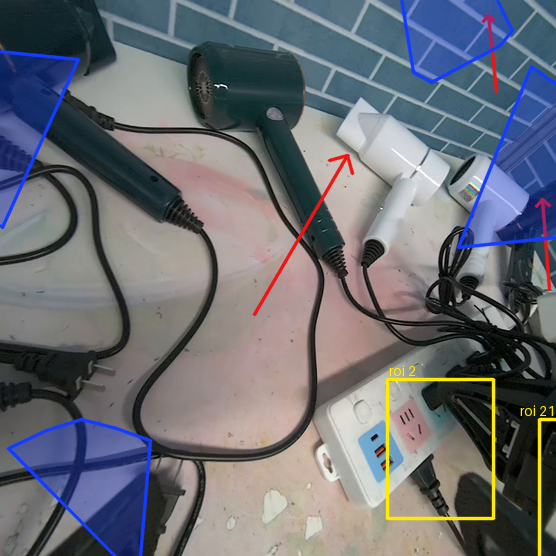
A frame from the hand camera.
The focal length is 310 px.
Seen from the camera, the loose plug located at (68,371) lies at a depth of 7.5 in.
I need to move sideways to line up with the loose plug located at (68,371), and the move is 5.8 in to the left.
